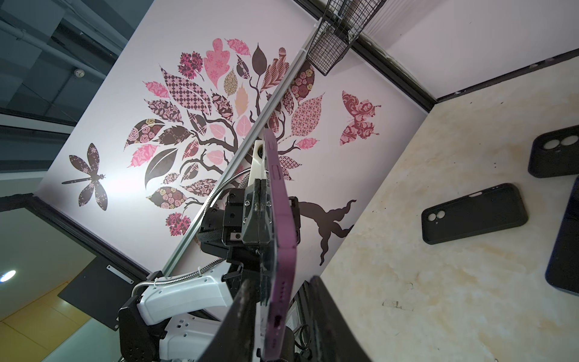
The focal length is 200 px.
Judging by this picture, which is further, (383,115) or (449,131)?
(383,115)

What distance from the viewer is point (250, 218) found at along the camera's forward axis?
0.216 m

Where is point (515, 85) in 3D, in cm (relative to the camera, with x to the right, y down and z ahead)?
(49.3, -16.9, 42.4)

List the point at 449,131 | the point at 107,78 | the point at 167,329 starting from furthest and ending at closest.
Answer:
the point at 107,78
the point at 449,131
the point at 167,329

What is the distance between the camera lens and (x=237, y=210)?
0.268 metres

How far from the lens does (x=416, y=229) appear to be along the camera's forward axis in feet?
1.430

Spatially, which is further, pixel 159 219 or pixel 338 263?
pixel 159 219

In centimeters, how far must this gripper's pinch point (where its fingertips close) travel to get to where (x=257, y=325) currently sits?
5.2

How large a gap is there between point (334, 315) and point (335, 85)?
73.3 centimetres

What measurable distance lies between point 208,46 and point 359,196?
0.708 meters

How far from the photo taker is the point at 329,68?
0.664m

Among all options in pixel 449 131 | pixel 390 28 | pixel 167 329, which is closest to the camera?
pixel 167 329

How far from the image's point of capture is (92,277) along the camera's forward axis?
0.747 meters

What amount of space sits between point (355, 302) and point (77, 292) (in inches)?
36.81

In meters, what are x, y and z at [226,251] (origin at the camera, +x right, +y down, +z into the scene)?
(-0.089, 0.122, 0.333)

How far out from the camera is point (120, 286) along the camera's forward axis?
0.757 meters

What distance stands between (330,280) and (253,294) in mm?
595

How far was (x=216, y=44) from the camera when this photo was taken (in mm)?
679

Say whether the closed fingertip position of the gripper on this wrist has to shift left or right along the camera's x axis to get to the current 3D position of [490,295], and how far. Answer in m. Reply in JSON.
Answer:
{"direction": "right", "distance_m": 0.281}

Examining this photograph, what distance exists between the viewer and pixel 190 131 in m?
0.692

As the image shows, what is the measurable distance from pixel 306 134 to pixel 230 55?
0.355m

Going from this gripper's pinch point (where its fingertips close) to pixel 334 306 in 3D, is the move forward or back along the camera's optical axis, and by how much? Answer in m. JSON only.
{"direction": "back", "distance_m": 0.022}

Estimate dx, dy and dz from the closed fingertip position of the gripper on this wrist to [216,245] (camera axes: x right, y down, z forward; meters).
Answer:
(-0.105, 0.062, 0.237)

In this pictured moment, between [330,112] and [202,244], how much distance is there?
571 millimetres

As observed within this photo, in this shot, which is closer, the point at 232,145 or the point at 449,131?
the point at 449,131

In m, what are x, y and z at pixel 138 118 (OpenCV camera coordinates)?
(-0.480, -0.167, 0.682)

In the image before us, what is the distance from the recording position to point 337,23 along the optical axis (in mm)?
644
